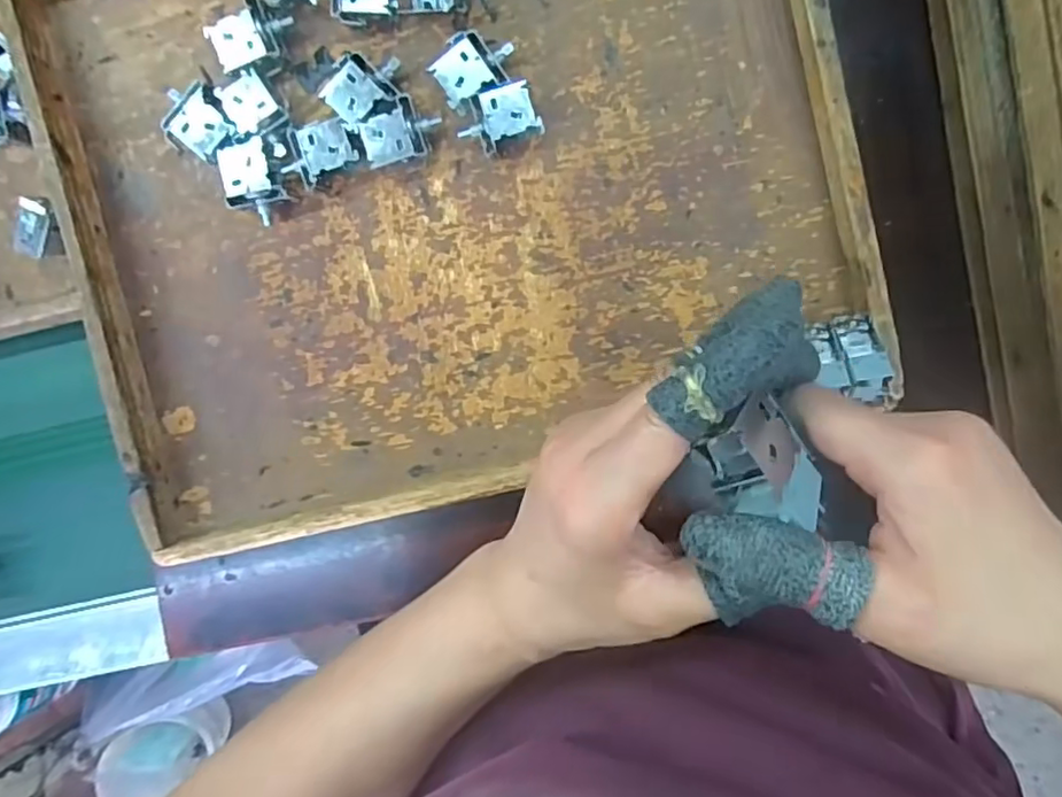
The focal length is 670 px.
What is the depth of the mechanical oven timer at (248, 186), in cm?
43.5
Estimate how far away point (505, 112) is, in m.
0.415
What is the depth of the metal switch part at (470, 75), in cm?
42.5
